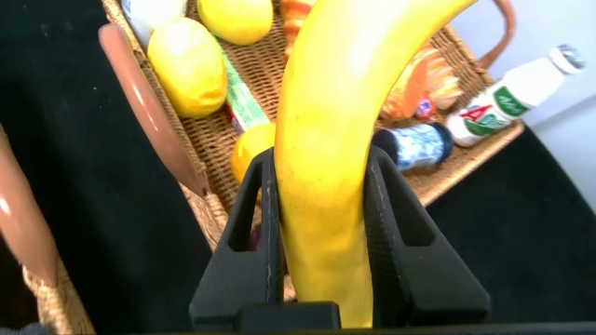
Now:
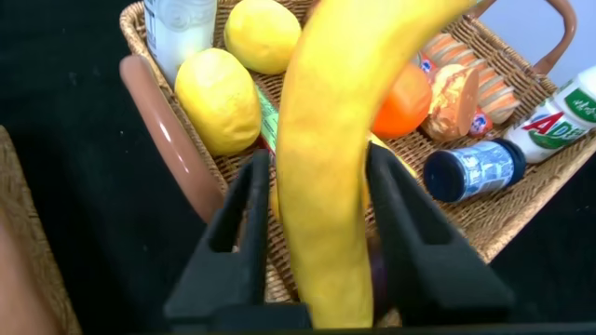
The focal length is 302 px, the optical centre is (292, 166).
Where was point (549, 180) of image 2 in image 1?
[466, 161]
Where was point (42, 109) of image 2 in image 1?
[14, 58]
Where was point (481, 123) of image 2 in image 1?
[426, 107]
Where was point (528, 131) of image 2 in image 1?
[463, 118]
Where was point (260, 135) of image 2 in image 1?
[225, 102]
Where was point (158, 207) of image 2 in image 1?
[129, 159]
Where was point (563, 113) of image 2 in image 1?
[491, 105]
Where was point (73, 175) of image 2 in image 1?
[48, 125]
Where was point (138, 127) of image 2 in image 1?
[111, 84]
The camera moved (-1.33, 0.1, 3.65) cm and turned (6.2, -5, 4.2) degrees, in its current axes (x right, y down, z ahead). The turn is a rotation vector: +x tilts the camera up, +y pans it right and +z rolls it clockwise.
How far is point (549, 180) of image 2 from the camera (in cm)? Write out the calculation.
Match in image 1: (466, 161)
Lens distortion: small
With the camera's turn undone = (466, 161) rotated by (-6.2, 5, -4.2) degrees = (504, 180)
Shift in x = 504 - 549 = -45 px
Pixels from centre = 504 - 292 = 212 px
Depth = (focal length * move right - pixels from centre * move ahead) / shift = (302 * (-1.33) - 212 * 3.65) / (-45) = (-401.66 - 773.8) / (-45) = -1175.46 / (-45) = 26.1 cm
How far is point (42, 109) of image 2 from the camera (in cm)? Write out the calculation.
Match in image 1: (14, 58)
Lens distortion: small
With the camera's turn undone = (14, 58) rotated by (-6.2, 5, -4.2) degrees = (60, 117)
Shift in x = 60 - 42 = 18 px
Pixels from centre = 60 - 292 = -232 px
Depth = (focal length * move right - pixels from centre * move ahead) / shift = (302 * (-1.33) - (-232) * 3.65) / 18 = (-401.66 - (-846.8)) / 18 = 445.14 / 18 = 24.7 cm
